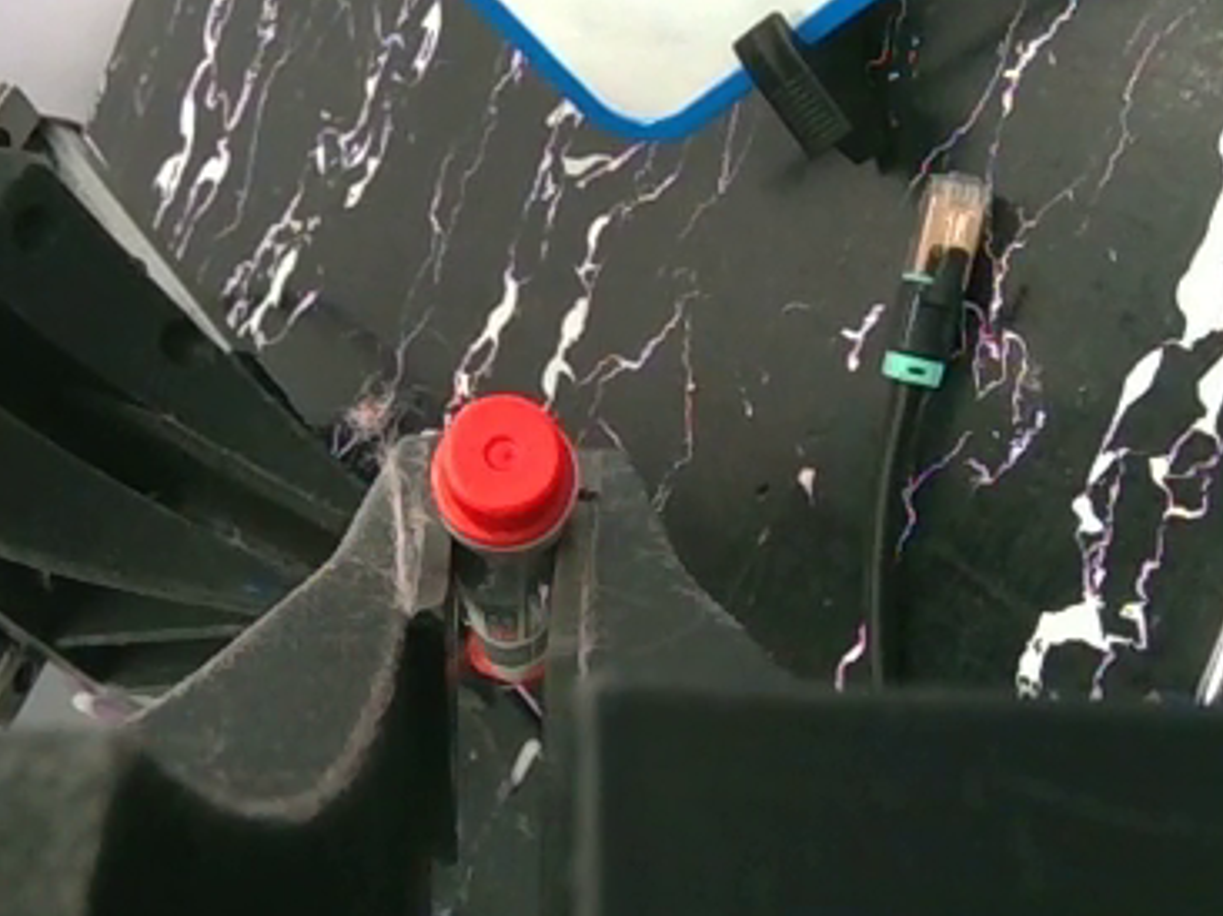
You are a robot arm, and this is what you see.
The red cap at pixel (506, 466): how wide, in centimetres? about 1.2 centimetres
